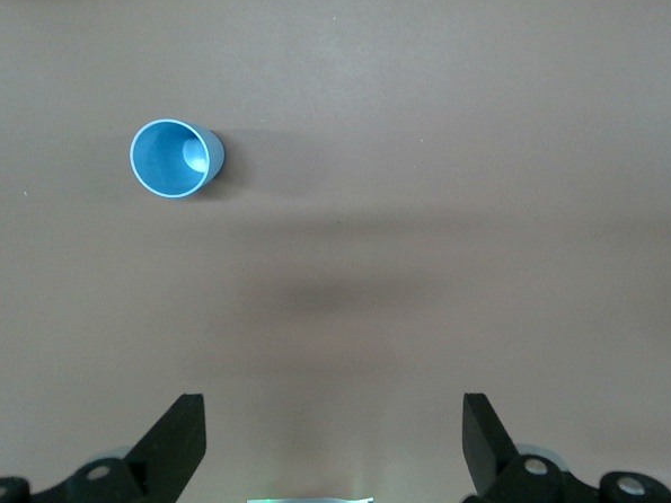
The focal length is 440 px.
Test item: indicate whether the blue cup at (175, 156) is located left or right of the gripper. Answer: left
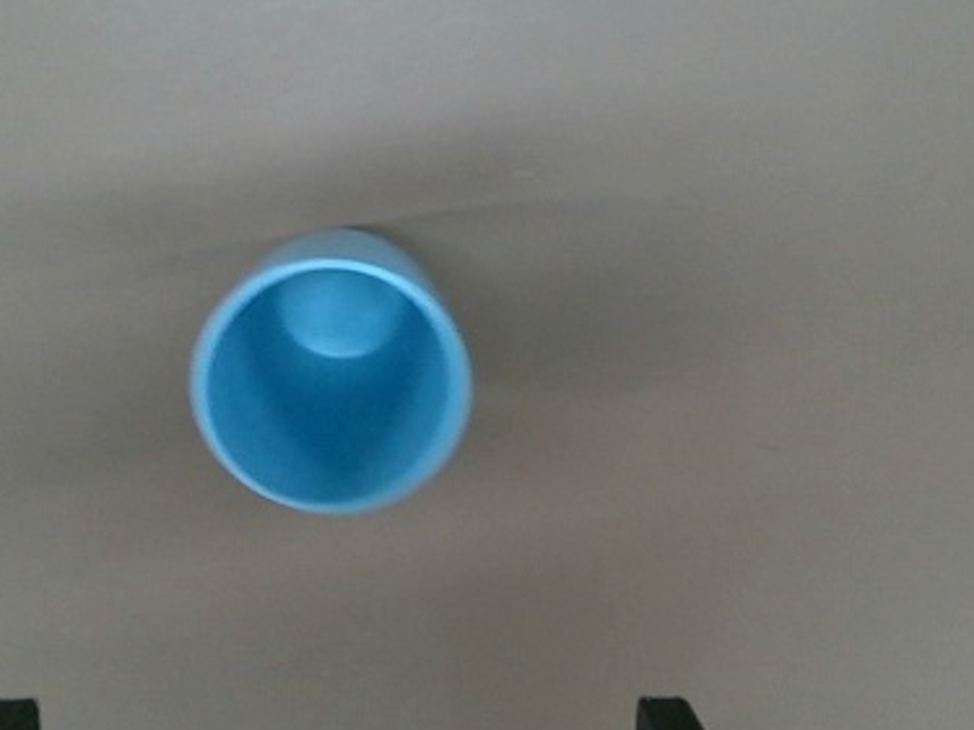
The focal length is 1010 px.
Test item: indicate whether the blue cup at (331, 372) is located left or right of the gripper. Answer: left
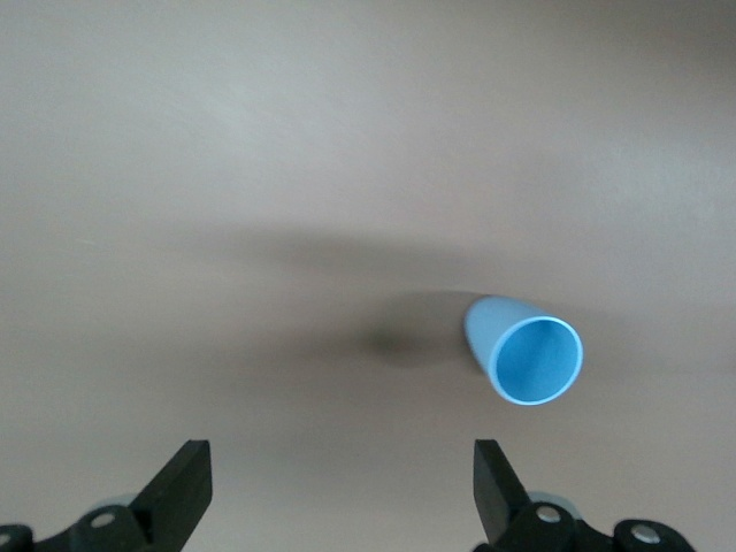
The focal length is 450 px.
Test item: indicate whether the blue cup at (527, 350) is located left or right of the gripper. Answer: right
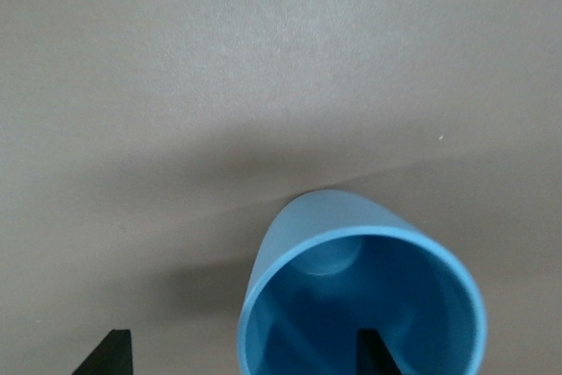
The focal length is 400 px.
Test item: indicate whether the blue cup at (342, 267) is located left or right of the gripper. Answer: right
